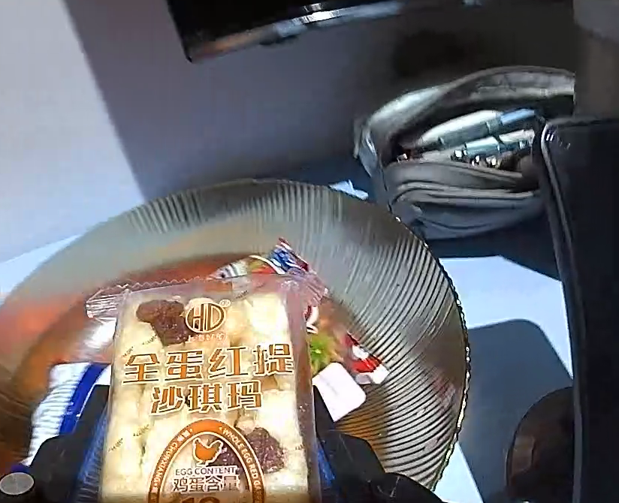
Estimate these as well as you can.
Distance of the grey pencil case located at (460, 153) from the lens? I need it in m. about 0.319 m
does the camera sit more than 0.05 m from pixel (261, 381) yes
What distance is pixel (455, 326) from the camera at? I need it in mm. about 185 mm
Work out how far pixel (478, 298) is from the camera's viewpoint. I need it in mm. about 302 mm
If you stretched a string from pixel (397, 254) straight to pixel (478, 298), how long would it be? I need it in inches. about 4.2 in
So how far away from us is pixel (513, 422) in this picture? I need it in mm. about 229 mm
